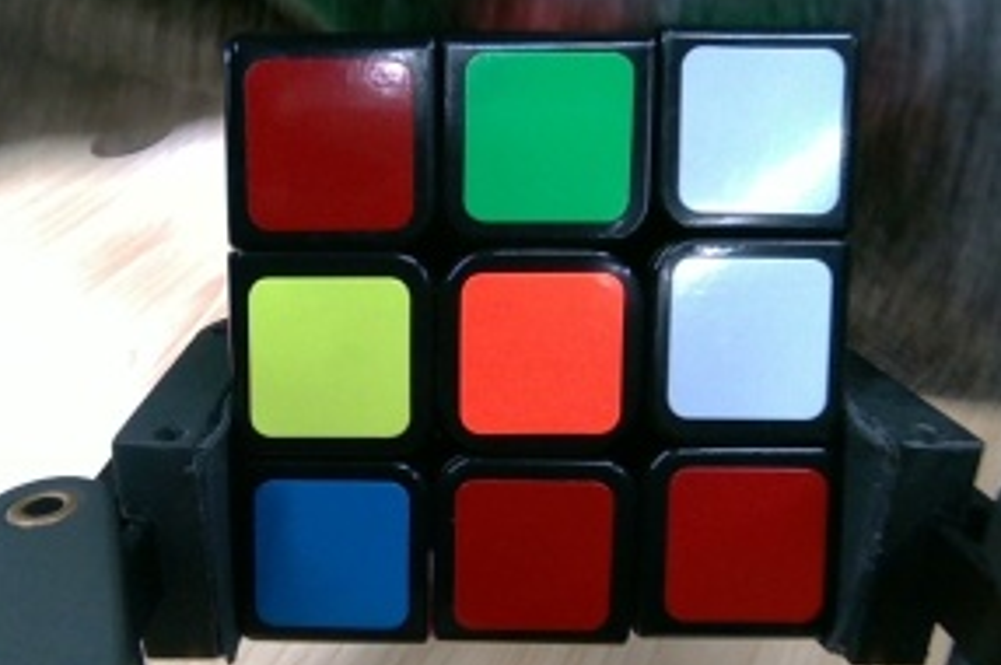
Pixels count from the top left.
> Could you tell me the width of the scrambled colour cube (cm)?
Roughly 6.3 cm
